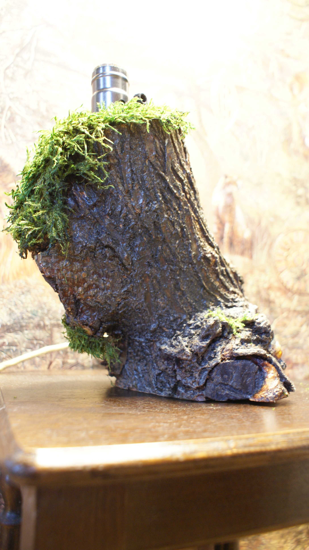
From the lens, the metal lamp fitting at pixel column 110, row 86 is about 43 centimetres away.
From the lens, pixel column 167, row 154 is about 40 centimetres away.
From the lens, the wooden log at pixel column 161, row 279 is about 41 centimetres away.
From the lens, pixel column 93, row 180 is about 38 centimetres away.
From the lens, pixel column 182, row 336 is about 40 centimetres away.
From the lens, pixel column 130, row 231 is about 40 centimetres away.
